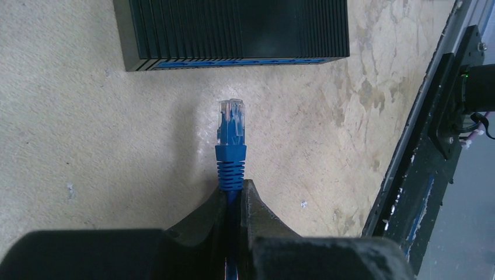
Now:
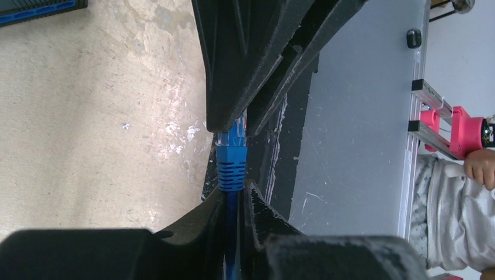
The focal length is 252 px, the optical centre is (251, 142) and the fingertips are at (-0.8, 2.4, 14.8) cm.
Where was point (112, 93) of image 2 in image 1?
[306, 163]
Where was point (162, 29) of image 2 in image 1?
[361, 104]
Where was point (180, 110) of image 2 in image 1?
[347, 196]
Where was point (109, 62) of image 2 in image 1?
[315, 127]
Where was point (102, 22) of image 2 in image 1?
[324, 83]
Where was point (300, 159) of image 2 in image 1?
[418, 278]
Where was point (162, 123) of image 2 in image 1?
[331, 208]
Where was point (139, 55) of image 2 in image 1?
[338, 126]
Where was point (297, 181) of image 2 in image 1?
out of view
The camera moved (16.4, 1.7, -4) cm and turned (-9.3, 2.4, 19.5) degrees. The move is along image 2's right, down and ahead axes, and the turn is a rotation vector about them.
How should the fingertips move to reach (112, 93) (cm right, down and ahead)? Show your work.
Match in image 1: (306, 163)
Lens distortion: small
Without the rotation = (306, 163) rotated by (9.3, -2.4, -19.5) degrees = (292, 105)
Disparity in x = 292 − 112 = 180 px
Pixels from centre = 292 − 251 = 41 px
Depth = (focal length × move right − pixels from centre × move ahead) ÷ disparity = (252 × 16.4 − 41 × (-4)) ÷ 180 = (4132.8 − (-164)) ÷ 180 = 4296.8 ÷ 180 = 23.9 cm
Right of the camera = (x − centre x) × depth ÷ focal length = (112 − 251) × 23.9 ÷ 252 = -13.2 cm
Down from the camera = (y − centre y) × depth ÷ focal length = (93 − 142) × 23.9 ÷ 252 = -4.6 cm
Offset = (right, down, depth) − fingertips = (-13.2, -4.6, 23.9) − (-0.8, 2.4, 14.8) = (-12.4, -7.0, 9.1) cm
Between the fingers? no
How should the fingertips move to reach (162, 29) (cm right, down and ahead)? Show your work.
Match in image 1: (361, 104)
Lens distortion: small
Without the rotation = (361, 104) rotated by (9.3, -2.4, -19.5) degrees = (327, 28)
Disparity in x = 327 − 162 = 165 px
Pixels from centre = 327 − 251 = 76 px
Depth = (focal length × move right − pixels from centre × move ahead) ÷ disparity = (252 × 16.4 − 76 × (-4)) ÷ 165 = (4132.8 − (-304)) ÷ 165 = 4436.8 ÷ 165 = 26.9 cm
Right of the camera ≈ -9.6 cm
Down from the camera ≈ -12.1 cm
Offset = (right, down, depth) − fingertips = (-9.6, -12.1, 26.9) − (-0.8, 2.4, 14.8) = (-8.8, -14.5, 12.1) cm
Between the fingers? no
